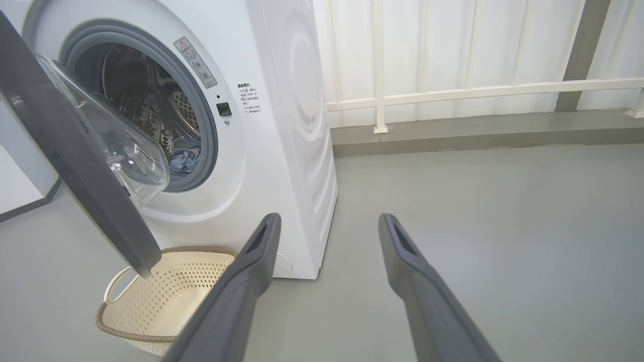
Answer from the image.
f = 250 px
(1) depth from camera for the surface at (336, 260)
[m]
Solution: Approximately 0.630m
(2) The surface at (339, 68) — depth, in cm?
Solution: Approximately 108.7cm
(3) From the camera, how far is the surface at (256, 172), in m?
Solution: Approximately 0.434m
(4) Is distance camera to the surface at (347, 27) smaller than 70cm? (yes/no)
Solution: No
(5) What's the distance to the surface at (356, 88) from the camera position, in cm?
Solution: Approximately 111.8cm
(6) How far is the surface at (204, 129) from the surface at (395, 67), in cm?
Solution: Approximately 92.7cm
